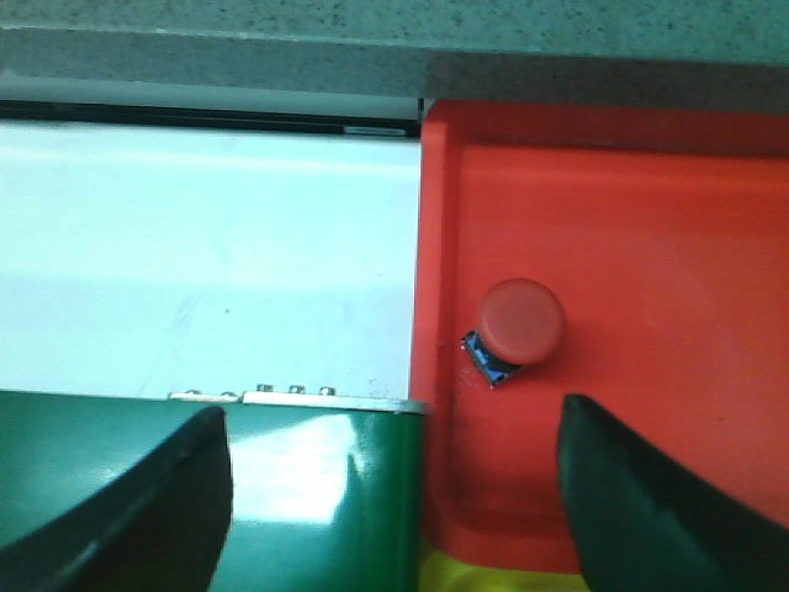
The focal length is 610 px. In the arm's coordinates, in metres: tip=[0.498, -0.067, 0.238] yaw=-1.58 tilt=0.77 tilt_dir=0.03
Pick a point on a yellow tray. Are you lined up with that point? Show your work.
Yellow tray: pixel (493, 575)
Going straight down, the gripper lands at: (421, 499)
Offset right in the picture ≈ 0.030 m
Offset up in the picture ≈ -0.030 m
Picture right, in the arm's axes = (cos(yaw), sin(yaw)) = (cos(-1.58), sin(-1.58)) = (-0.009, -1.000)
Picture up, in the arm's axes = (-sin(yaw), cos(yaw)) = (1.000, -0.009)
Move = offset right * picture right + offset up * picture up = 0.030 * (-0.009, -1.000) + (-0.030) * (1.000, -0.009) = (-0.030, -0.030) m
Target = tip + move = (0.498, -0.067) + (-0.030, -0.030) = (0.468, -0.097) m
Length of the move = sqrt((-0.030)^2 + (-0.030)^2) = 0.042 m
Lined up (within 0.02 m)? 0.042 >= 0.02, so no
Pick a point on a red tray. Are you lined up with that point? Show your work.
Red tray: pixel (666, 247)
Going straight down, the gripper lands at: (421, 499)
Offset right in the picture ≈ 0.146 m
Offset up in the picture ≈ 0.137 m
Picture right, in the arm's axes = (cos(yaw), sin(yaw)) = (cos(-1.58), sin(-1.58)) = (-0.009, -1.000)
Picture up, in the arm's axes = (-sin(yaw), cos(yaw)) = (1.000, -0.009)
Move = offset right * picture right + offset up * picture up = 0.146 * (-0.009, -1.000) + 0.137 * (1.000, -0.009) = (0.136, -0.147) m
Target = tip + move = (0.498, -0.067) + (0.136, -0.147) = (0.634, -0.214) m
Length of the move = sqrt(0.136^2 + (-0.147)^2) = 0.200 m
Lined up (within 0.02 m)? 0.200 >= 0.02, so no
